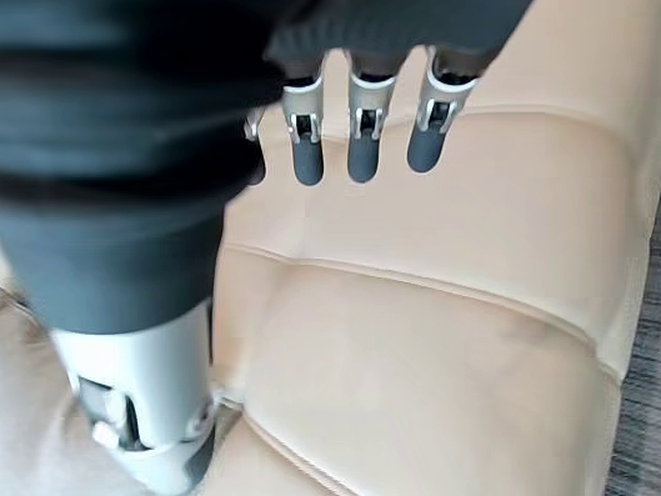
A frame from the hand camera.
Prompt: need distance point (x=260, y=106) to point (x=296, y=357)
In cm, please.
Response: Approximately 39.0 cm.

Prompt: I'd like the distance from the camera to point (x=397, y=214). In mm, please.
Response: Approximately 429 mm.

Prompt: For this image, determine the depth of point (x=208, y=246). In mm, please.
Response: Approximately 63 mm.

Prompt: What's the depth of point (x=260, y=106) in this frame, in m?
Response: Approximately 0.064 m.

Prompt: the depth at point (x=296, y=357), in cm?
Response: Approximately 42.6 cm.

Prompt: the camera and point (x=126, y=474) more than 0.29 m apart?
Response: Yep.

